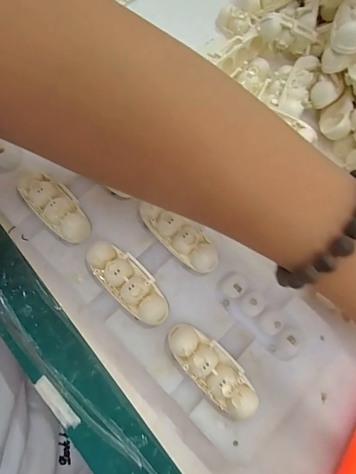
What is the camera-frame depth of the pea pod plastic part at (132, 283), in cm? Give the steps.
Opposite edges: (91, 246), (165, 319)
True size parallel to the image plane ≈ 6.5 cm
Size in pixels = √((165 − 91)² + (319 − 246)²) = 104 px
Focal length ≈ 300 px
Depth = focal length × true size / size in pixels = 300 × 6.5 / 104 = 18.8 cm
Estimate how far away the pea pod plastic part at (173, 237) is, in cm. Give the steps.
Opposite edges: (140, 201), (214, 269)
True size parallel to the image plane ≈ 6.5 cm
Size in pixels = √((214 − 140)² + (269 − 201)²) = 100 px
Depth = focal length × true size / size in pixels = 300 × 6.5 / 100 = 19.5 cm
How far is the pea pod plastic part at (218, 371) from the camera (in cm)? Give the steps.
Opposite edges: (172, 328), (255, 411)
True size parallel to the image plane ≈ 7.0 cm
Size in pixels = √((255 − 172)² + (411 − 328)²) = 117 px
Depth = focal length × true size / size in pixels = 300 × 7.0 / 117 = 17.9 cm
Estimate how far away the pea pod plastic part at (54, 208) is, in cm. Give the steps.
Opposite edges: (24, 174), (85, 240)
True size parallel to the image plane ≈ 6.0 cm
Size in pixels = √((85 − 24)² + (240 − 174)²) = 90 px
Depth = focal length × true size / size in pixels = 300 × 6.0 / 90 = 20.0 cm
